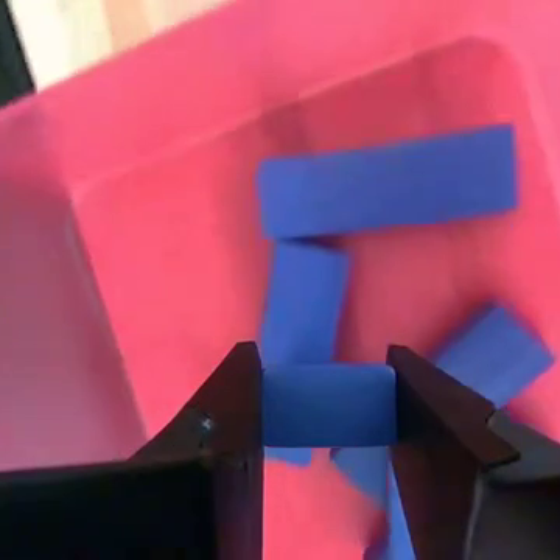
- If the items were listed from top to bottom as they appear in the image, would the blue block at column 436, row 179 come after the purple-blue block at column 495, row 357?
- no
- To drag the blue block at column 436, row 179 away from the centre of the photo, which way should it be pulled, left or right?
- right
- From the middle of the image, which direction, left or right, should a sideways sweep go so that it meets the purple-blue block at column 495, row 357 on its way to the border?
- right
